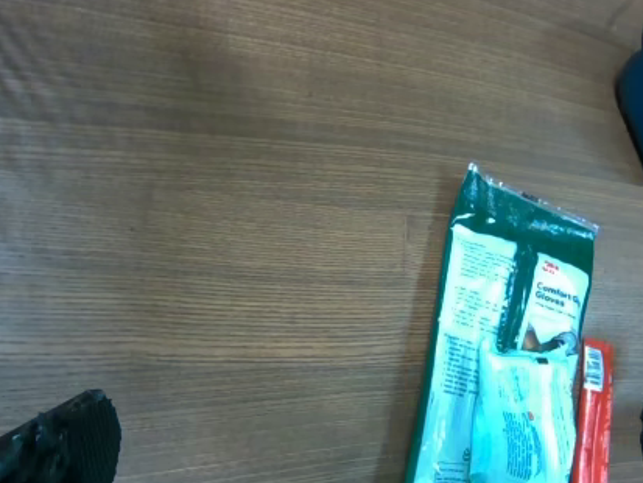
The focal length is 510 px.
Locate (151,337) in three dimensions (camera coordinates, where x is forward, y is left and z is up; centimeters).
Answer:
(29.1, 9.2, -5.3)

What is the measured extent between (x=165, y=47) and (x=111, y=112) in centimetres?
5.3

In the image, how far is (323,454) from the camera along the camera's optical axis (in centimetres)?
30.8

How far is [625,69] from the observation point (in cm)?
41.4

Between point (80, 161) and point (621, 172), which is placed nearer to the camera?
point (80, 161)

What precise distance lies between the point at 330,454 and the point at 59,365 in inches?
6.21

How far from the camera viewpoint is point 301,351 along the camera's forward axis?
12.32 inches

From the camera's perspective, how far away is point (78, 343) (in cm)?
28.0

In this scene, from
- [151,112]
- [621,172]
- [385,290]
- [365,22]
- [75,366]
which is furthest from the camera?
[621,172]

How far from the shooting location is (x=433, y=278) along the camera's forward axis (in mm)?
347

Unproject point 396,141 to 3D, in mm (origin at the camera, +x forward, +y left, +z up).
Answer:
(354, -53, 71)

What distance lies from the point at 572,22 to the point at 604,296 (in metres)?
0.245

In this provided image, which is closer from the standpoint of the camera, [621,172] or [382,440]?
[382,440]

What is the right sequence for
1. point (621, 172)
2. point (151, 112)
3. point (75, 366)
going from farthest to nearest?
point (621, 172), point (151, 112), point (75, 366)

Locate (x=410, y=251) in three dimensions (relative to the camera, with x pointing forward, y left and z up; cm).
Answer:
(34.5, -6.2, -0.7)

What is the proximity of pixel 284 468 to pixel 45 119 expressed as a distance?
0.775 ft

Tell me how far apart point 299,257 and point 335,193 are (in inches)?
1.93

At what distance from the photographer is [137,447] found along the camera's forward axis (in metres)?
0.281

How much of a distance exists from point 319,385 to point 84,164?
185 mm

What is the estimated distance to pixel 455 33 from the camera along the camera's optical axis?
384 millimetres

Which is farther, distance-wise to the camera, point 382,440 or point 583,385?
point 583,385

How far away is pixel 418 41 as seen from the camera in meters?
0.372

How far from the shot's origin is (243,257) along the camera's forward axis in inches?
12.27
